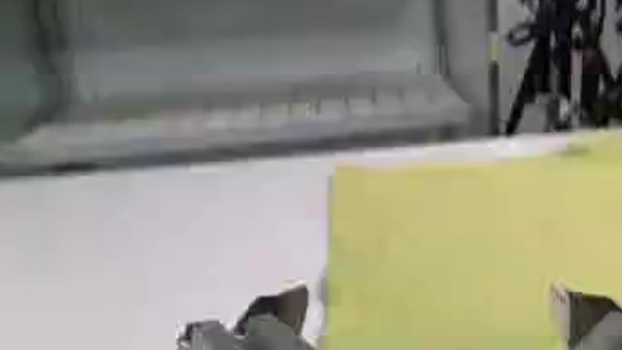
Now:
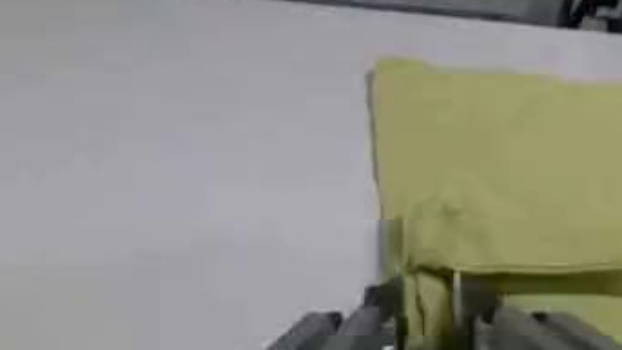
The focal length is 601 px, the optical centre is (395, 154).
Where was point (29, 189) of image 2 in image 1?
[92, 341]
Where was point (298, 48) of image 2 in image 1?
[268, 197]
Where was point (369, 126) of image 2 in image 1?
[324, 251]
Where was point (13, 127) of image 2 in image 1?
[69, 299]
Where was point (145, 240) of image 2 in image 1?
out of view
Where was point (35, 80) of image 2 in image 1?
[76, 261]
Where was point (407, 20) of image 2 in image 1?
[353, 156]
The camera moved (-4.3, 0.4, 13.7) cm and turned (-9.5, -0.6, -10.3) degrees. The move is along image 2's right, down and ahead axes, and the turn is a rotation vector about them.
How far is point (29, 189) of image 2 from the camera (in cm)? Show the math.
In image 1: (92, 341)
Lens distortion: small
Corrected for the turn = (92, 341) rotated by (9.5, 0.6, 10.3) degrees = (90, 182)
Parallax in x = 90 - 29 = 61 px
Pixels from centre = 90 - 395 = -305 px
Depth = (focal length * move right - pixels from centre * move ahead) / parallax = (601 * (-4.3) - (-305) * 13.7) / 61 = (-2584.3 - (-4178.5)) / 61 = 1594.2 / 61 = 26.1 cm
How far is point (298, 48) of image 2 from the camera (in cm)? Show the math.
In image 1: (268, 197)
Lens distortion: small
Corrected for the turn = (268, 197) rotated by (9.5, 0.6, 10.3) degrees = (277, 75)
Parallax in y = 75 - 48 = 27 px
Pixels from centre = 75 - 154 = -79 px
Depth = (focal length * move down - pixels from centre * move ahead) / parallax = (601 * 0.4 - (-79) * 13.7) / 27 = (240.4 - (-1082.3)) / 27 = 1322.7 / 27 = 49.0 cm
